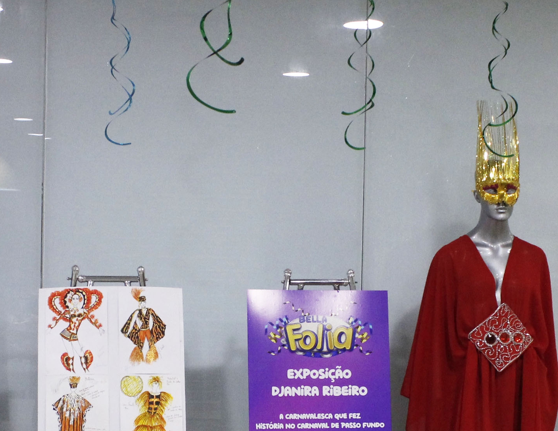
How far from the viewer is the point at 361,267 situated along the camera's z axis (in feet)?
12.6

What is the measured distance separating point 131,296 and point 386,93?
1.28 m

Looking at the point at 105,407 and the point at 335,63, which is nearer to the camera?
the point at 105,407

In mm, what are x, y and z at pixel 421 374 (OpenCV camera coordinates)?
(485, 540, 3452)

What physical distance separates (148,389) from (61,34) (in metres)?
1.35

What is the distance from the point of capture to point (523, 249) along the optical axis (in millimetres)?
3451

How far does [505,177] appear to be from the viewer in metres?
3.39

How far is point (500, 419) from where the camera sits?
335 centimetres

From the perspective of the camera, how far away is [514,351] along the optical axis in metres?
3.34

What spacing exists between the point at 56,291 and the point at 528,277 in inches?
60.9

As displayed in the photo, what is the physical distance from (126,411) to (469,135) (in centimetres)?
168

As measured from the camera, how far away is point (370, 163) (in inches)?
152

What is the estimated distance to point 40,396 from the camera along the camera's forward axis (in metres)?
3.19

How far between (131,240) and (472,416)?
4.47 feet

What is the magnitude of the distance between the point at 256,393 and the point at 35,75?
4.58ft

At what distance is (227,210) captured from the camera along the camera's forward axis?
3788 millimetres

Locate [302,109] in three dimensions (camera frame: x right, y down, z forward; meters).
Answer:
(0.08, -0.39, 3.85)

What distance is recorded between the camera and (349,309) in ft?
11.2

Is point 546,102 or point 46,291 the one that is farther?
point 546,102

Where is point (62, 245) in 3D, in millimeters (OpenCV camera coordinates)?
(-784, 109, 3686)
